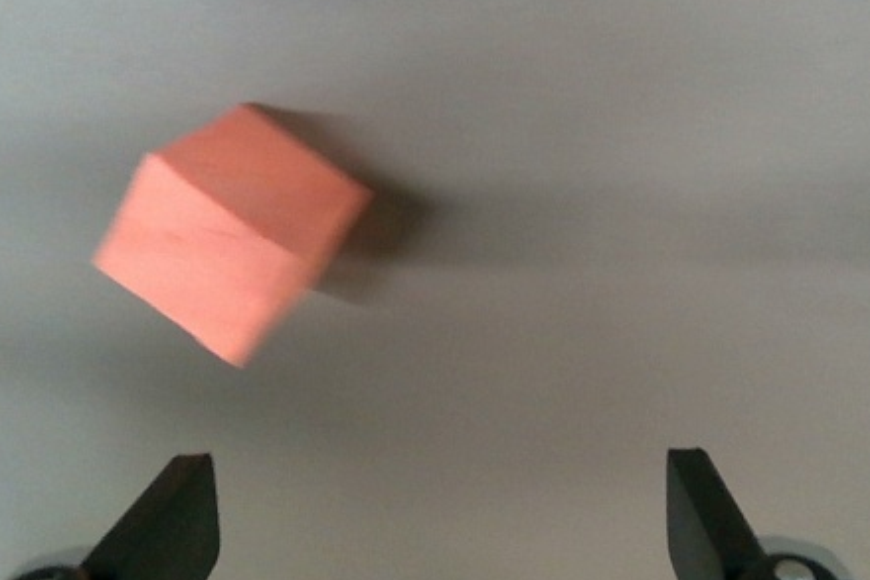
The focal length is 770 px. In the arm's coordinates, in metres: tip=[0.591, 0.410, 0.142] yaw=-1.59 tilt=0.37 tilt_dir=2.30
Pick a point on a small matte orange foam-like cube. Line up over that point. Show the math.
Small matte orange foam-like cube: pixel (232, 220)
Spot straight below the gripper: (564, 207)
Error right in the image ≈ -0.104 m
Error up in the image ≈ 0.009 m
Image right, in the arm's axes = (cos(yaw), sin(yaw)) = (cos(-1.59), sin(-1.59)) = (-0.019, -1.000)
Image up, in the arm's axes = (-sin(yaw), cos(yaw)) = (1.000, -0.019)
Move = error right × image right + error up × image up = -0.104 × (-0.019, -1.000) + 0.009 × (1.000, -0.019) = (0.011, 0.104) m
New position = tip + move = (0.591, 0.410) + (0.011, 0.104) = (0.602, 0.514) m
Distance to move = √(0.011² + 0.104²) = 0.105 m
Lined up before the move (within 0.02 m)? 0.105 ≥ 0.02, so no
